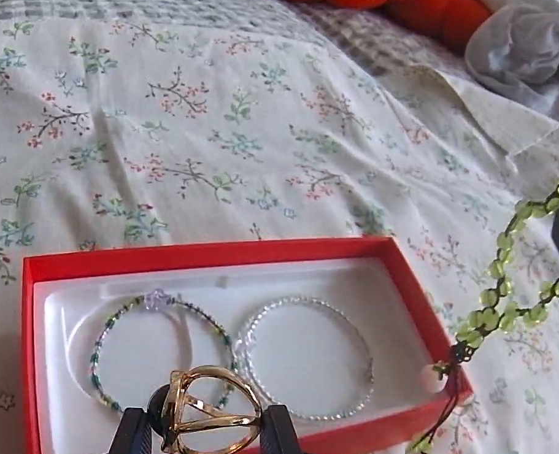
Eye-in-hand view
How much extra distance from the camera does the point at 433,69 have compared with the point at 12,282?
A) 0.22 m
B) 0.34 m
B
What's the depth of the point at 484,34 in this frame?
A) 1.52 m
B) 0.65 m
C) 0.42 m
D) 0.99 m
B
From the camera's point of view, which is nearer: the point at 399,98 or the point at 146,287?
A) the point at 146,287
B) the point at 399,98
A
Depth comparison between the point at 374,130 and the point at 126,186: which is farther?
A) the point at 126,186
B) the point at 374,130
B
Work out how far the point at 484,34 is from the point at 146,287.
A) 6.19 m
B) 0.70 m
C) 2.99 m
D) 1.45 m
B
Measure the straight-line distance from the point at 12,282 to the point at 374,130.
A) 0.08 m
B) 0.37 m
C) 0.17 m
B
